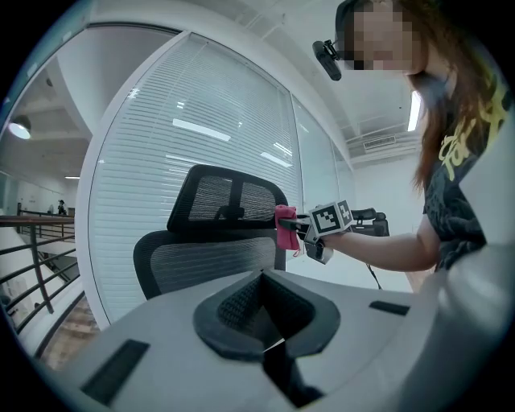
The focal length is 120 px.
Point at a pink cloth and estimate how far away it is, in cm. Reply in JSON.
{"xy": [286, 238], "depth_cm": 36.3}
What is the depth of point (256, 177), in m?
0.388
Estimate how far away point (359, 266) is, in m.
0.482
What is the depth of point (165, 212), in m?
0.344
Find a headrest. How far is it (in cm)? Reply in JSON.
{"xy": [217, 198], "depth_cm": 30.5}
